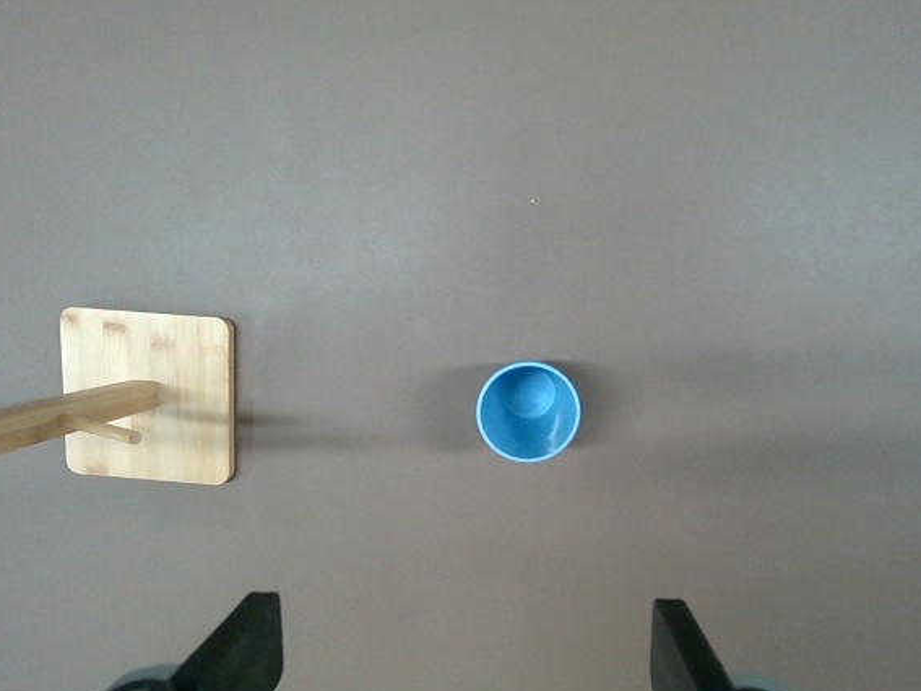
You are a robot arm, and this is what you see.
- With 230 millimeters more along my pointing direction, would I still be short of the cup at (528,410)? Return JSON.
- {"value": true}
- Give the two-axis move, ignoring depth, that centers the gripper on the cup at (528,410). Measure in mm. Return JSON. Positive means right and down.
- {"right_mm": 30, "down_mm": -11}
